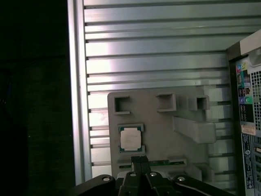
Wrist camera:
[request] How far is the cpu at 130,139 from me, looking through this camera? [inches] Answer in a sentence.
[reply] The z-distance from the camera to the cpu at 130,139 is 13.5 inches.
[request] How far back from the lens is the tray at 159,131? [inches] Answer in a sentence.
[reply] The tray at 159,131 has a depth from the camera of 14.2 inches.
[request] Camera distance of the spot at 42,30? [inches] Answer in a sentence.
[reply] The distance from the camera to the spot at 42,30 is 47.3 inches.
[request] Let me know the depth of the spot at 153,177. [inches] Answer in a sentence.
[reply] The z-distance from the camera to the spot at 153,177 is 4.2 inches.
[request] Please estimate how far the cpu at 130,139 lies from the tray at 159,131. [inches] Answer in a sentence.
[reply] The straight-line distance between the cpu at 130,139 and the tray at 159,131 is 2.6 inches.
